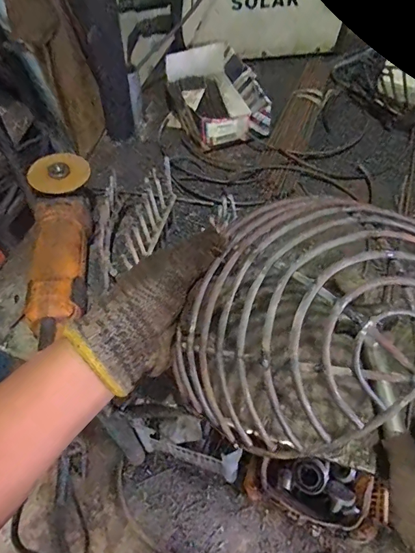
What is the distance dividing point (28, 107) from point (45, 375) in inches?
49.51

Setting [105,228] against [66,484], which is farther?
[66,484]

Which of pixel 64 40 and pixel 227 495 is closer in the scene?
pixel 64 40

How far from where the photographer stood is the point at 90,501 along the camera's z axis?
1.210 metres

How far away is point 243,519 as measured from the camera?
1.162 metres

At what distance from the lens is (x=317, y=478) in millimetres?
1053

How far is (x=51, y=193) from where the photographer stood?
0.544 m

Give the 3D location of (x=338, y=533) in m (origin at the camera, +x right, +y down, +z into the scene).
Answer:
(0.352, 0.689, 1.115)

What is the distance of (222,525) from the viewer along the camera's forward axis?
1.162 meters

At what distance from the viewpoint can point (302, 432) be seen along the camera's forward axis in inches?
17.65

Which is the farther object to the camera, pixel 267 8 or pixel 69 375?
pixel 267 8

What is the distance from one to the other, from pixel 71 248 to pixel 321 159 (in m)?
0.434

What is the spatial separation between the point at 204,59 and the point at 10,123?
80.8cm

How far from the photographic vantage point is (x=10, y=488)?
0.984ft

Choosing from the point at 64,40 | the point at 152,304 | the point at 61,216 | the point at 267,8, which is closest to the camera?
the point at 152,304

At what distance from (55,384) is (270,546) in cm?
108.0

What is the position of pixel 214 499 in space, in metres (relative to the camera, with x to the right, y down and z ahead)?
(0.020, 0.641, 1.191)

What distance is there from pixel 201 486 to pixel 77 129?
3.663 feet

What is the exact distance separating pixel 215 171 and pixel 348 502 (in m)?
0.872

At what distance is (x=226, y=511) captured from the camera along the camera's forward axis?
1.175 meters

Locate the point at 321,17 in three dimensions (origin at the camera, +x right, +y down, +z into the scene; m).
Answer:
(0.222, -0.504, 0.807)

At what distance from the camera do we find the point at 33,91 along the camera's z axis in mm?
1283

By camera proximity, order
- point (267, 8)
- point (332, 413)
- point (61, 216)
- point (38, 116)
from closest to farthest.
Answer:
point (332, 413) < point (61, 216) < point (267, 8) < point (38, 116)
